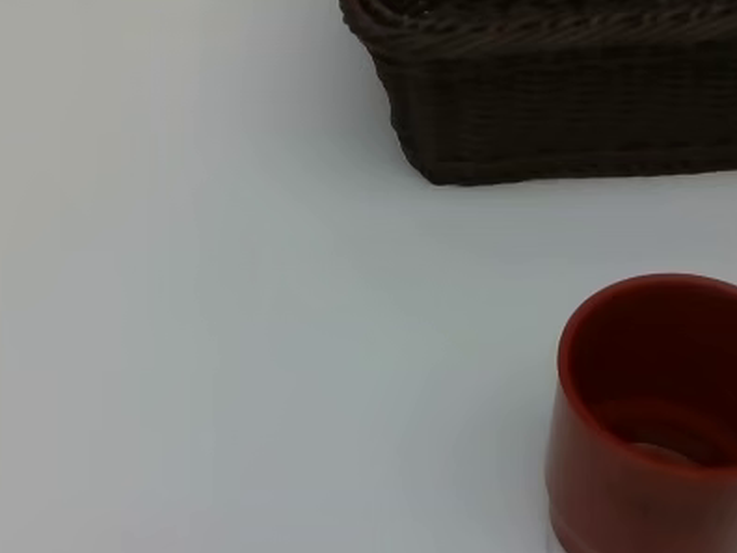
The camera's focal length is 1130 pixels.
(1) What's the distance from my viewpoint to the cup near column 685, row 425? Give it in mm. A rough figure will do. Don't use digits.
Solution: Four hundred thirty-nine millimetres.
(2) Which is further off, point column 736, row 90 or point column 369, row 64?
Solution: Point column 369, row 64.
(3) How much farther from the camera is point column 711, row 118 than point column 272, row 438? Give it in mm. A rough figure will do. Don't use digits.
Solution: Eighty-four millimetres.
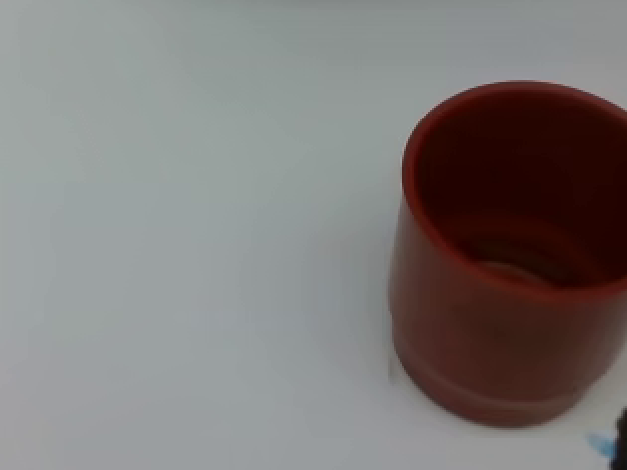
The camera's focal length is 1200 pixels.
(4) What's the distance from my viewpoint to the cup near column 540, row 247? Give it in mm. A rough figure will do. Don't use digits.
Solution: Four hundred fifty-three millimetres.
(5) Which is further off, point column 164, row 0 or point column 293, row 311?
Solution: Point column 164, row 0.
